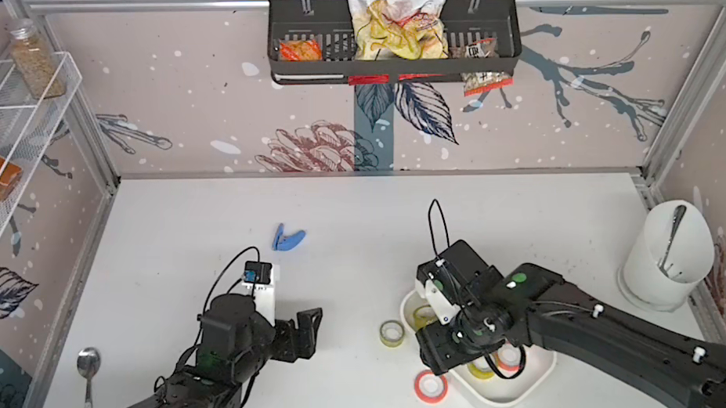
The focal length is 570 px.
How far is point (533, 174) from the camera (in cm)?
125.8
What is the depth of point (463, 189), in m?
1.216
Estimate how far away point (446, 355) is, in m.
0.756
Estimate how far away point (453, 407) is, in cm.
90.4
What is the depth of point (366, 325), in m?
0.983
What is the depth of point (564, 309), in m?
0.563
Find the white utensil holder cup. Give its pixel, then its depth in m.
(670, 258), 0.976 m
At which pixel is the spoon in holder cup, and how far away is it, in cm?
(677, 218), 96.4 cm
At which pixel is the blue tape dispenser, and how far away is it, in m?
(283, 241), 1.092 m
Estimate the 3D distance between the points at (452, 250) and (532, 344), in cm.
14.9
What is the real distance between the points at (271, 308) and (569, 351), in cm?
40.3
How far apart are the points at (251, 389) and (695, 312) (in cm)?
80.3
